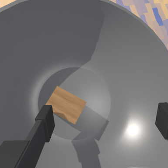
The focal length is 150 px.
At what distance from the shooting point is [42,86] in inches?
6.06

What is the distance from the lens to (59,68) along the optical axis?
0.523ft

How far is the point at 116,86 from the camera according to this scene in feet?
0.537

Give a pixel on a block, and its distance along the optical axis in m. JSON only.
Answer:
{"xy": [66, 104], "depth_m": 0.130}

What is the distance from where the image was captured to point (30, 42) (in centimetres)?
14.1

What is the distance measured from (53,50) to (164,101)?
0.122 meters

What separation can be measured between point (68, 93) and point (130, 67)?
73 millimetres

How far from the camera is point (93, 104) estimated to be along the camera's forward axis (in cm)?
15.8

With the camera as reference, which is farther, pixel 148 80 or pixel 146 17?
pixel 146 17

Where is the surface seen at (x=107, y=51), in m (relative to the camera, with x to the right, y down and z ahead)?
(0.026, -0.036, 0.158)

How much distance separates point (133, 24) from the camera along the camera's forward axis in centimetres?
13.5

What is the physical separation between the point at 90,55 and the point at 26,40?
0.214ft

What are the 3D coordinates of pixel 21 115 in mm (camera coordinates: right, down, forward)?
(-59, 29, 142)

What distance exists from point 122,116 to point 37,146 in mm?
95

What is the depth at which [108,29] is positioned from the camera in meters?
0.146

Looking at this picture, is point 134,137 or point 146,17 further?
point 146,17

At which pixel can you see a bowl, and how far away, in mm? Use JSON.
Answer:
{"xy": [86, 67], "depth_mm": 164}

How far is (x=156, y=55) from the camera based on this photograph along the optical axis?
135 mm
